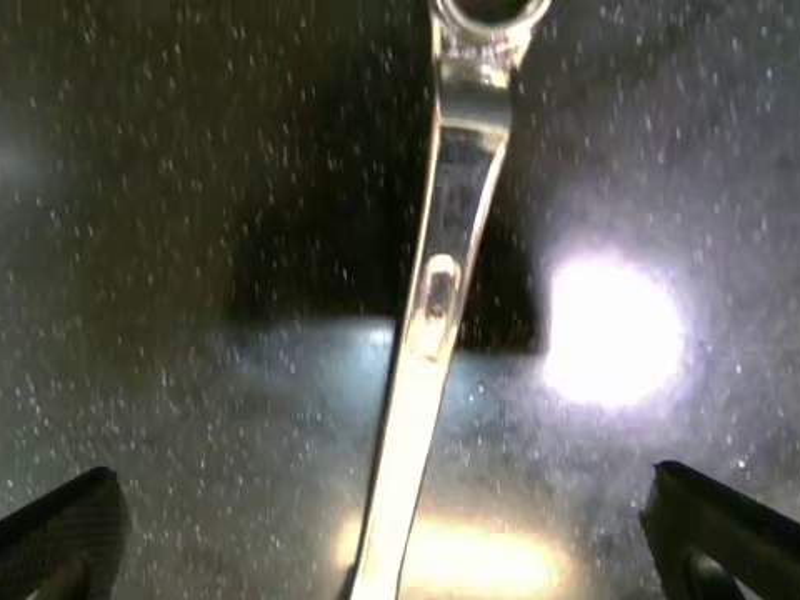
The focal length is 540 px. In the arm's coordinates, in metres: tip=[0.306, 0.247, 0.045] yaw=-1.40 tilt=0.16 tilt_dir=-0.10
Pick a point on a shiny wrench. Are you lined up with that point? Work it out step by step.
Shiny wrench: pixel (477, 49)
Where the gripper would land: (376, 398)
Gap right in the image ≈ 0.020 m
Gap up in the image ≈ 0.078 m
Image right, in the arm's axes = (cos(yaw), sin(yaw)) = (cos(-1.40), sin(-1.40)) = (0.170, -0.985)
Image up, in the arm's axes = (-sin(yaw), cos(yaw)) = (0.985, 0.170)
Move = gap right * image right + gap up * image up = 0.020 * (0.170, -0.985) + 0.078 * (0.985, 0.170) = (0.080, -0.006) m
New position = tip + move = (0.306, 0.247) + (0.080, -0.006) = (0.386, 0.241) m
Distance to move = sqrt(0.080^2 + (-0.006)^2) = 0.080 m
Lined up (within 0.02 m)? 0.080 >= 0.02, so no
